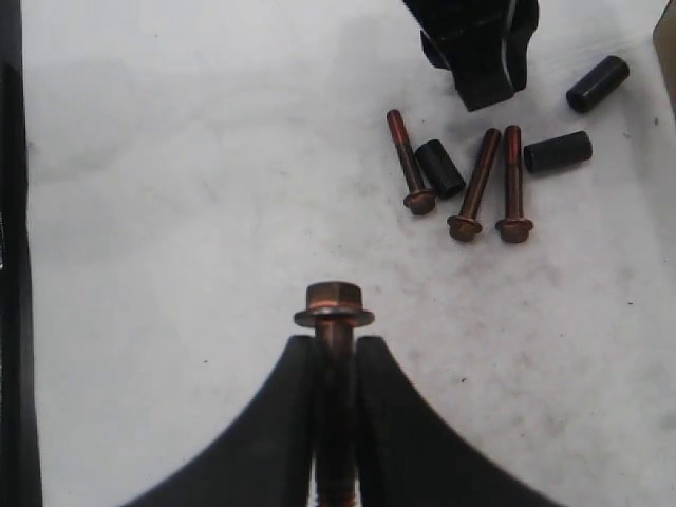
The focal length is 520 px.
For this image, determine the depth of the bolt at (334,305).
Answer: 11.0 centimeters.
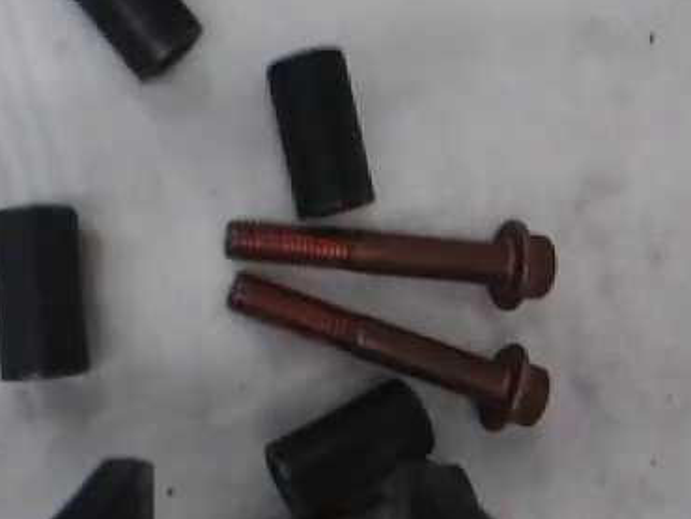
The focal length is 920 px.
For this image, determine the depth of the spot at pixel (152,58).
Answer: 18.5 centimeters.
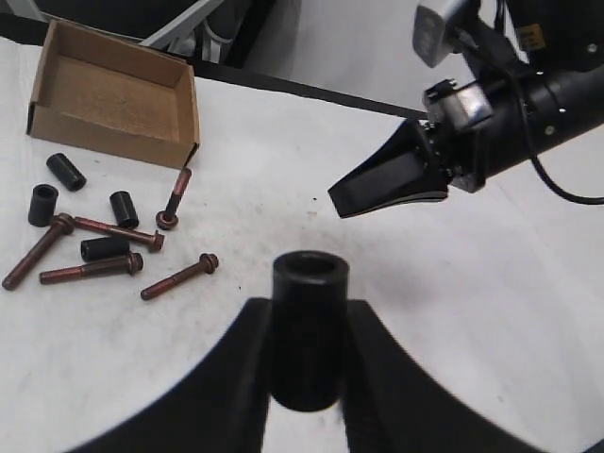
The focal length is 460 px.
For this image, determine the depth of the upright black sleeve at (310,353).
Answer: 10.6 centimeters.
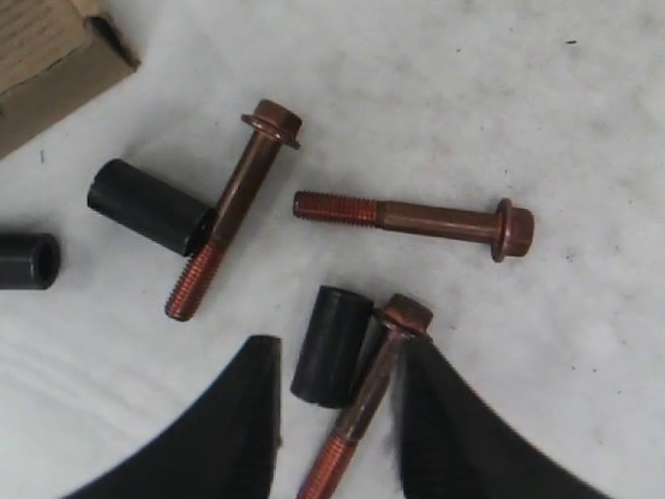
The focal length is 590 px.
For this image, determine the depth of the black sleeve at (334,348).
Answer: 18.3 centimeters.
